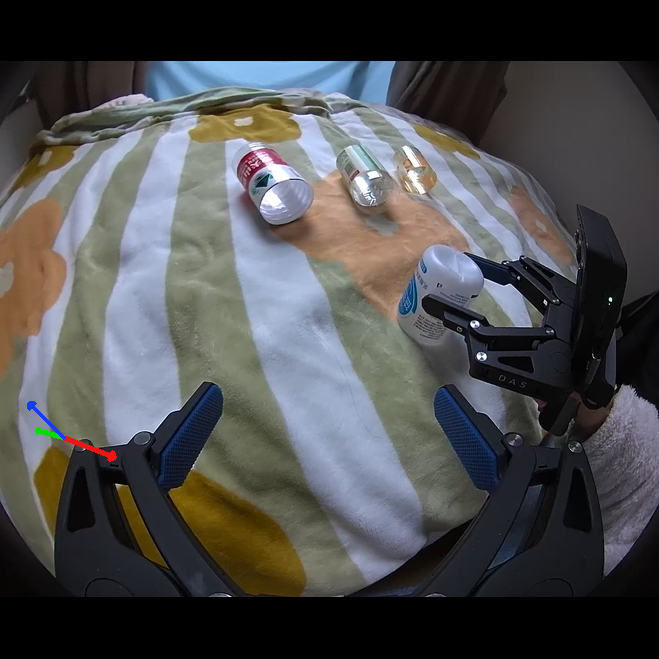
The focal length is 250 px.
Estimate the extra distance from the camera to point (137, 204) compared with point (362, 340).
3.5cm.
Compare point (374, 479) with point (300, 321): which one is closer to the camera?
Point (374, 479).
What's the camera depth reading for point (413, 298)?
20.2cm.
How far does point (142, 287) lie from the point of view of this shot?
18.3cm.
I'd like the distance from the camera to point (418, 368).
20.0cm.
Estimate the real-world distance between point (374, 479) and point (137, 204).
39.5cm.
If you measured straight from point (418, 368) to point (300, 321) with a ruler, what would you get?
10.4cm.
